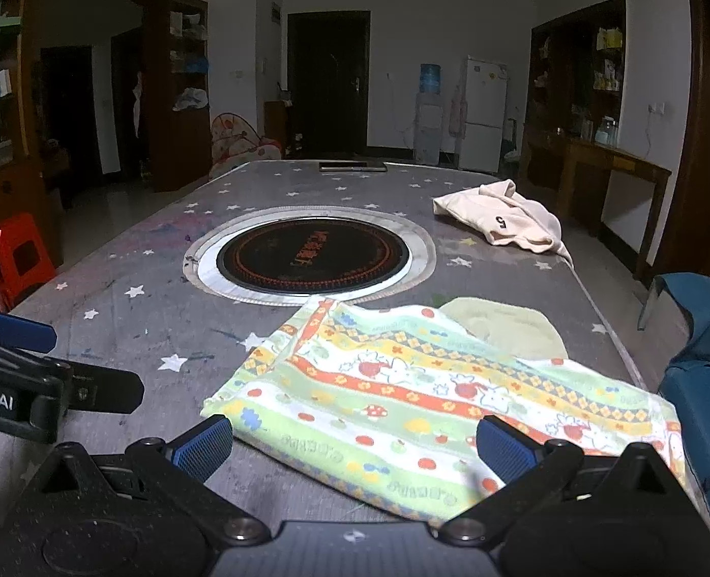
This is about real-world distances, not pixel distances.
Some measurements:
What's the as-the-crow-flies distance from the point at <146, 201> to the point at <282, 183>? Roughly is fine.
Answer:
299 cm
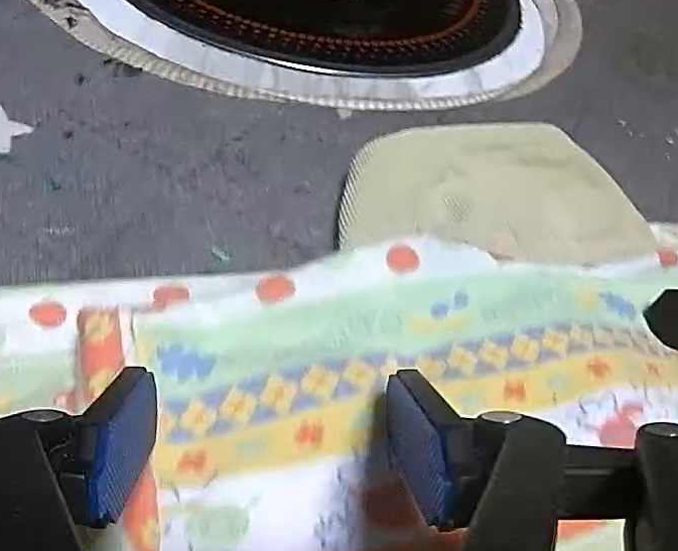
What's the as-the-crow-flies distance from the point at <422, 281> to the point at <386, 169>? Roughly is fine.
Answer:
6 cm
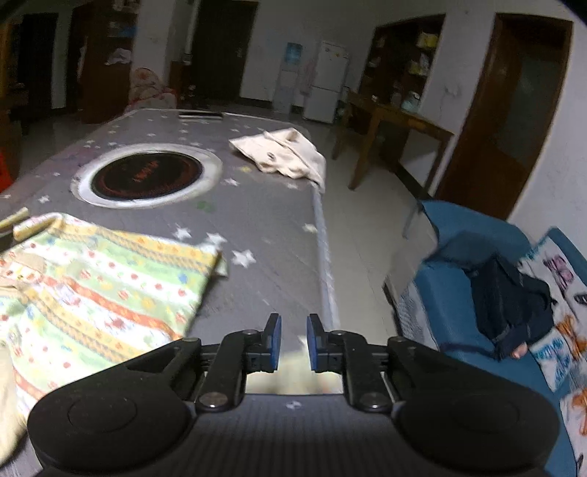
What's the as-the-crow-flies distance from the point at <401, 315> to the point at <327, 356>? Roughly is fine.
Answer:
110 cm
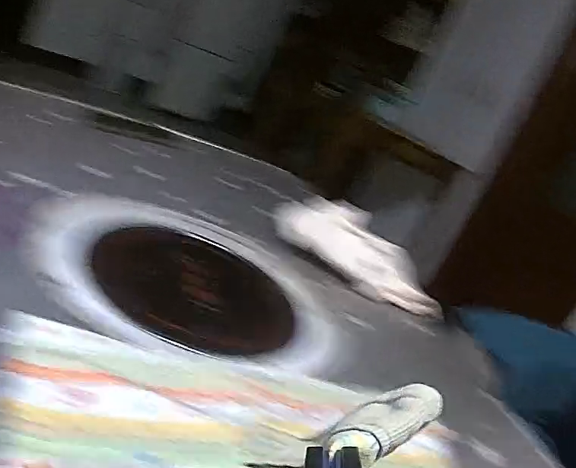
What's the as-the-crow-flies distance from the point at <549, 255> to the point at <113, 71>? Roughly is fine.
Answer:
370 cm
